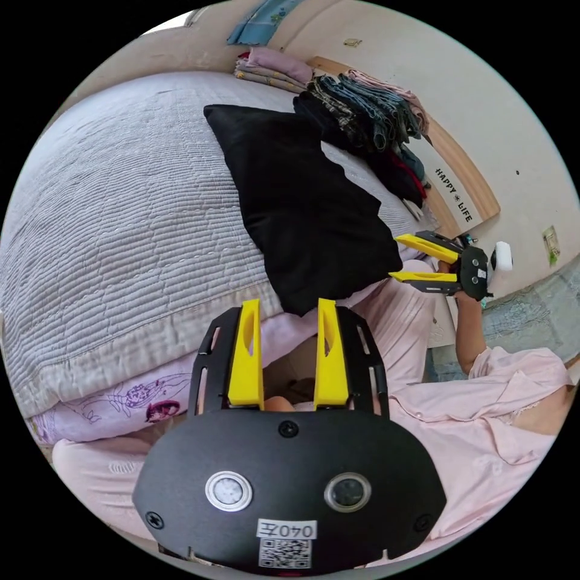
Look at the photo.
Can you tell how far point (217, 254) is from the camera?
In camera coordinates, point (217, 254) has a depth of 20.2 cm.
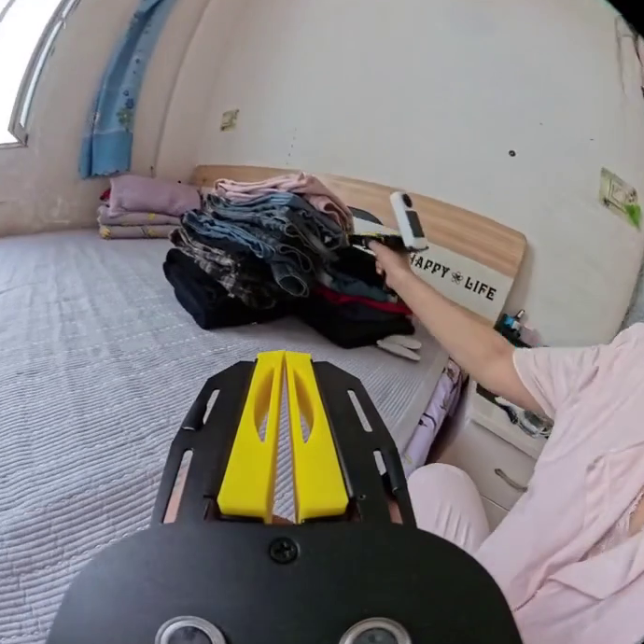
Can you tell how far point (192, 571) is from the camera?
In camera coordinates, point (192, 571) has a depth of 3.2 cm.
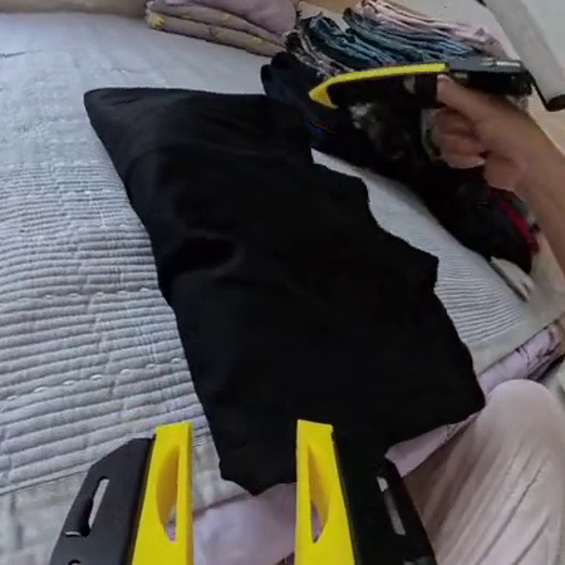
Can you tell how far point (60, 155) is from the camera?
In camera coordinates, point (60, 155) has a depth of 37.5 cm.
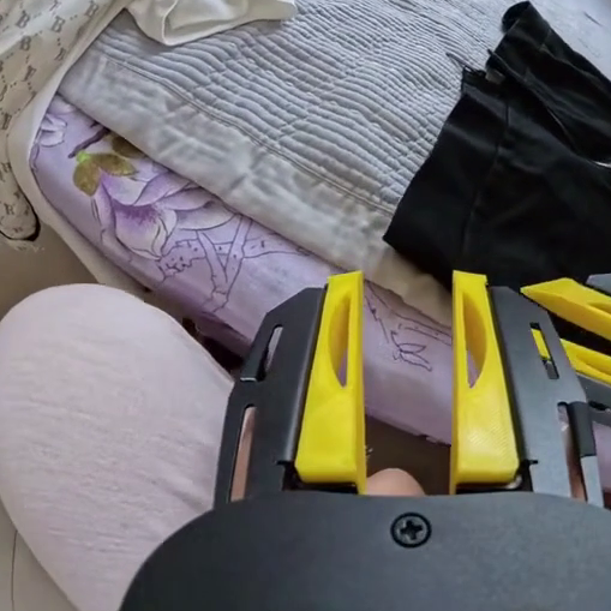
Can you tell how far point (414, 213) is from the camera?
In camera coordinates, point (414, 213) has a depth of 23.0 cm.
